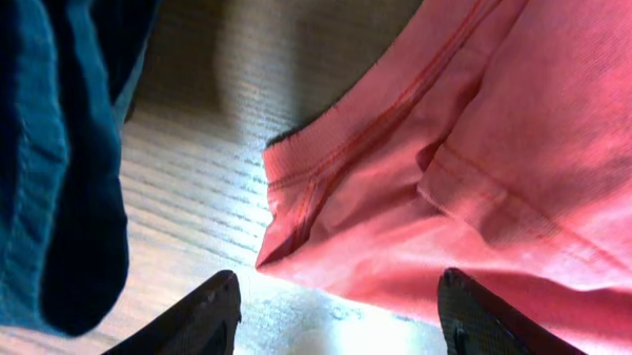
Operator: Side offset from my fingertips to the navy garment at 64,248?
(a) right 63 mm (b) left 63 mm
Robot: b
